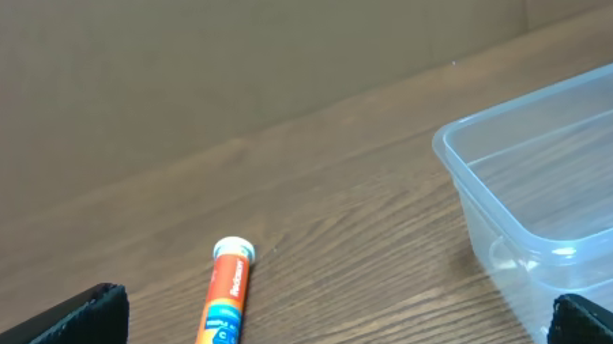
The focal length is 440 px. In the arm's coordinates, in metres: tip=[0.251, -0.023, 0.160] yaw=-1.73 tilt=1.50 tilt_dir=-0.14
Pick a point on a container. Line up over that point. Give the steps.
Container: at (609, 166)
Going straight down, the gripper lands: below the picture
Offset right in the picture ≈ 0.182 m
Offset up in the picture ≈ 0.240 m
Picture right, in the arm's axes = (cos(yaw), sin(yaw)) = (cos(-1.73), sin(-1.73)) = (-0.159, -0.987)
Picture up, in the arm's axes = (-sin(yaw), cos(yaw)) = (0.987, -0.159)
Move = offset right × picture right + offset up × picture up = 0.182 × (-0.159, -0.987) + 0.240 × (0.987, -0.159) = (0.208, -0.218) m
New position = tip + move = (0.251, -0.023) + (0.208, -0.218) = (0.459, -0.241) m
Distance to move = √(0.208² + (-0.218)²) = 0.301 m
Lined up before the move (within 0.02 m)? 0.301 ≥ 0.02, so no
